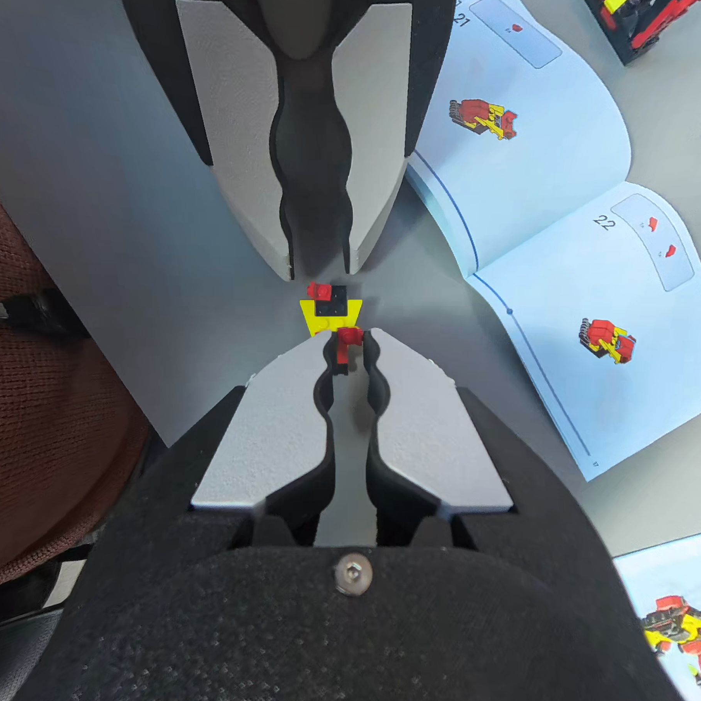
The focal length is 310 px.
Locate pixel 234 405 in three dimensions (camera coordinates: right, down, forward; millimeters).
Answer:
(-32, 15, 86)

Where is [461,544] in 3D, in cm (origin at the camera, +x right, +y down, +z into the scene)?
(2.2, 3.8, 6.0)

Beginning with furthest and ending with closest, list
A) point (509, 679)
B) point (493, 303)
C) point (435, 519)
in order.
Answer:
1. point (493, 303)
2. point (435, 519)
3. point (509, 679)

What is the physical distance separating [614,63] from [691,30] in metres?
0.045

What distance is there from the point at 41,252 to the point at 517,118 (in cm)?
25.8

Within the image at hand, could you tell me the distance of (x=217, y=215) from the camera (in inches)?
6.81

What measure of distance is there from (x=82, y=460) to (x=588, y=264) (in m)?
0.331

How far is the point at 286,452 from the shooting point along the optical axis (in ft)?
0.239

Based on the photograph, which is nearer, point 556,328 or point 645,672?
point 645,672

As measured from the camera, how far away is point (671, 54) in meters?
0.173

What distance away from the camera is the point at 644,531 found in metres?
0.169

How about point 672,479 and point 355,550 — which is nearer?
point 355,550

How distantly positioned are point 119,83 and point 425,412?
23.6cm

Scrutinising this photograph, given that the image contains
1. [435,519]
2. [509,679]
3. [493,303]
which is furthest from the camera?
[493,303]

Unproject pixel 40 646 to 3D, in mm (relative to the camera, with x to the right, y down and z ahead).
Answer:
(-268, 256, 266)

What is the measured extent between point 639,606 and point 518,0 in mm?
334

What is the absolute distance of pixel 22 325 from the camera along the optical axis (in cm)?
16.2

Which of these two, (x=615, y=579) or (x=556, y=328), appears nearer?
(x=615, y=579)

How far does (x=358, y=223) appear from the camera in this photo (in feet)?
0.441

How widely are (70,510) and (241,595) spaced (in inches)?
10.99

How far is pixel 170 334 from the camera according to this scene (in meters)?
0.172

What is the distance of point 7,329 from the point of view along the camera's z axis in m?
0.159

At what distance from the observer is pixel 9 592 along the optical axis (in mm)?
376
